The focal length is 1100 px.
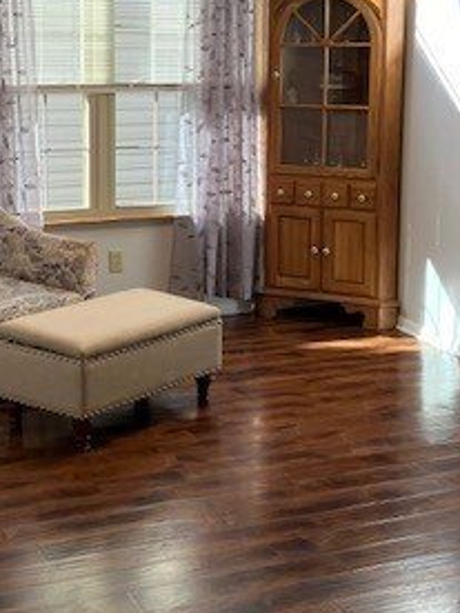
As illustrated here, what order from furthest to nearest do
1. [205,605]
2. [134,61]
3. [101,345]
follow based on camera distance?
[134,61] → [101,345] → [205,605]

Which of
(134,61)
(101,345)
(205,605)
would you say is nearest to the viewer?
(205,605)

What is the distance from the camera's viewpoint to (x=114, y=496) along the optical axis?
387cm

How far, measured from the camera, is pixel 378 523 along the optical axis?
3669mm

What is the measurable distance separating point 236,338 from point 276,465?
5.83ft

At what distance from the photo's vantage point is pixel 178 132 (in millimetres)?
6006

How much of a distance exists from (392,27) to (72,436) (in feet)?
9.12

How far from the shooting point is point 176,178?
19.9 ft

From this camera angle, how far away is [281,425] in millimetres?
4569

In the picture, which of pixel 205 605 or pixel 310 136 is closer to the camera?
pixel 205 605

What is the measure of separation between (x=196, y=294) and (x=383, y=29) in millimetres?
1760

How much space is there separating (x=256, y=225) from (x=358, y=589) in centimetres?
316

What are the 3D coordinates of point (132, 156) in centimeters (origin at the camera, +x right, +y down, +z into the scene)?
(-54, -82, 598)

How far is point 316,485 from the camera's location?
3966 mm

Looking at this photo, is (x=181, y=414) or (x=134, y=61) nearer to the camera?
(x=181, y=414)

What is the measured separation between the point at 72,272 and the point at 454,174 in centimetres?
195

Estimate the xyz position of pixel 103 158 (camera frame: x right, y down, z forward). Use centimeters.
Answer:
(-68, -80, 590)

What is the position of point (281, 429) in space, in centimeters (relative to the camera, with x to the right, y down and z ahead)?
(20, 49, 452)

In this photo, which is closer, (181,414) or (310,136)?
(181,414)

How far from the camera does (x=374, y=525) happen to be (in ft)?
12.0

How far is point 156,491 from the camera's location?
3.91 meters

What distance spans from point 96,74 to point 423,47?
5.68ft

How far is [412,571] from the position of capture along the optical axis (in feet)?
11.0
